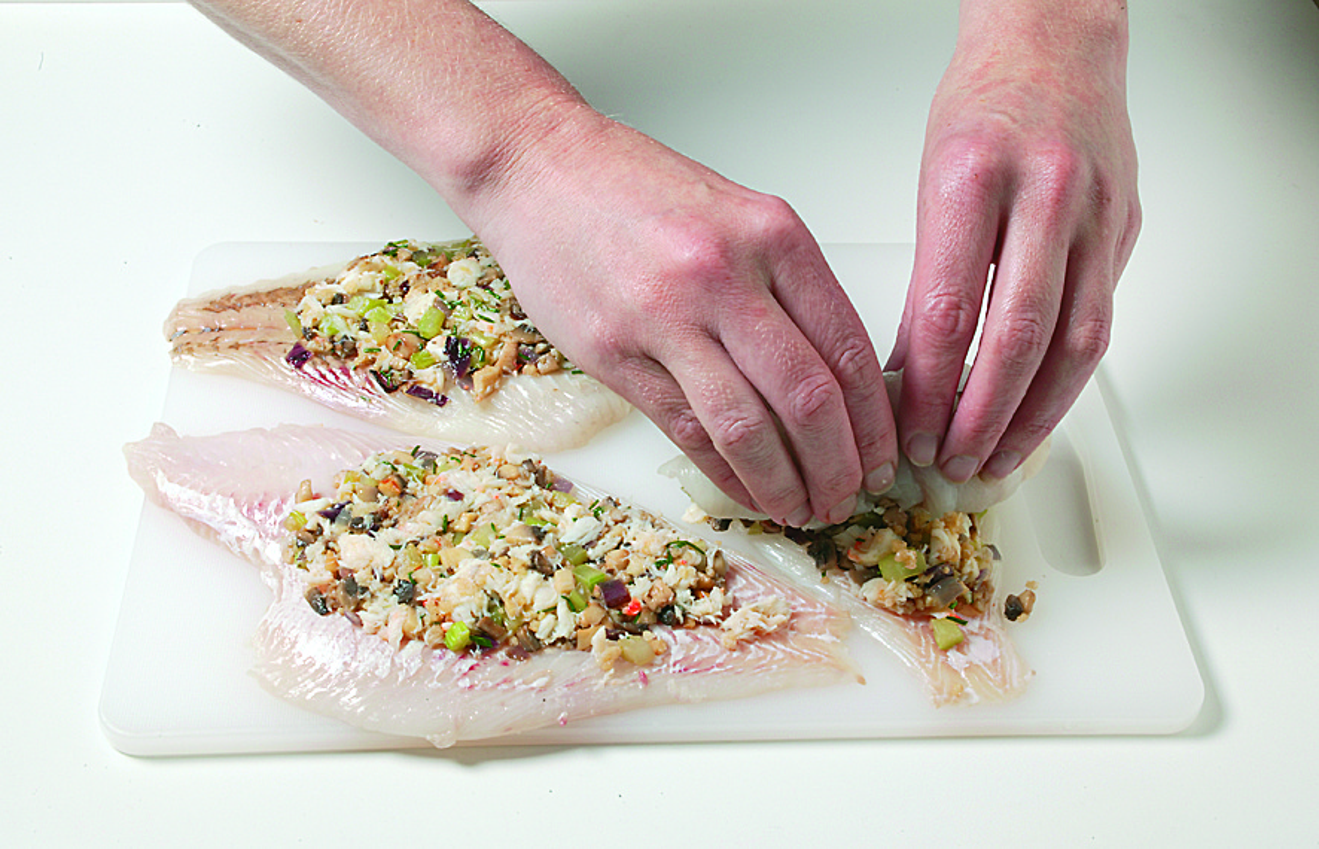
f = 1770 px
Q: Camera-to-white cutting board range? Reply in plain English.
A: In this image, the depth of the white cutting board is roughly 64.9 cm.
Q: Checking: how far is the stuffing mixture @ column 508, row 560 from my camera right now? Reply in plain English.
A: Looking through the camera, the stuffing mixture @ column 508, row 560 is about 60.3 cm away.
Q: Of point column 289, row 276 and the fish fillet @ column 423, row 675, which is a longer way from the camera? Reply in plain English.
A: Seen from the camera, of point column 289, row 276 and the fish fillet @ column 423, row 675 the further one is point column 289, row 276.
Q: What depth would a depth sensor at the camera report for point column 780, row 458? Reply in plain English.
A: Point column 780, row 458 sits 56.6 cm from the camera.
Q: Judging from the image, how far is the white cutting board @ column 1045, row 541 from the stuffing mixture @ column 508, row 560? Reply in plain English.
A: Straight-line distance, the white cutting board @ column 1045, row 541 to the stuffing mixture @ column 508, row 560: 19.9 cm.
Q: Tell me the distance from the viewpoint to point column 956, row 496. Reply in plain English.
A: In camera coordinates, point column 956, row 496 has a depth of 61.1 cm.
